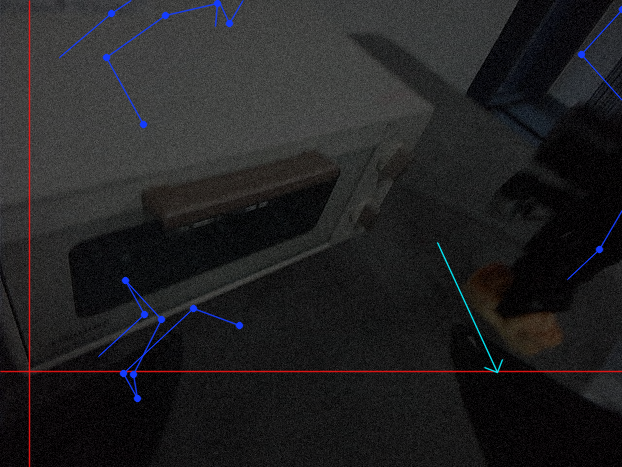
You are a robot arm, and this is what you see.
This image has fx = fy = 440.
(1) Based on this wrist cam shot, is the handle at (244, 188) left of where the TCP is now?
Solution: Yes.
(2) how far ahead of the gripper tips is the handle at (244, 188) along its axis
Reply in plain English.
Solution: The handle at (244, 188): 163 millimeters.
